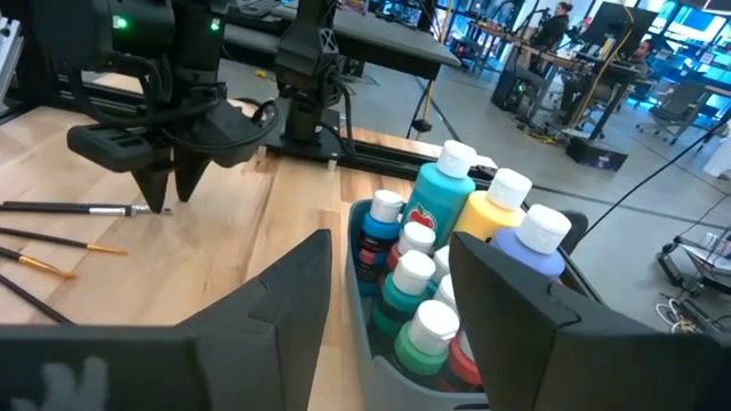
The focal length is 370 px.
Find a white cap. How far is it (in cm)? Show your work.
Location: (541, 232)
Opposite edges: (532, 249), (554, 210)
Span in the image = sqrt((554 - 532)^2 + (249 - 210)^2) = 45 px
Actual span ≈ 3.0 cm
Distance = focal length * actual span / span in the image = 370 * 3.0 / 45 = 24.7 cm
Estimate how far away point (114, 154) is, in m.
0.278
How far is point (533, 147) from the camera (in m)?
3.973
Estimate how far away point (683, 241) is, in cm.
253.2
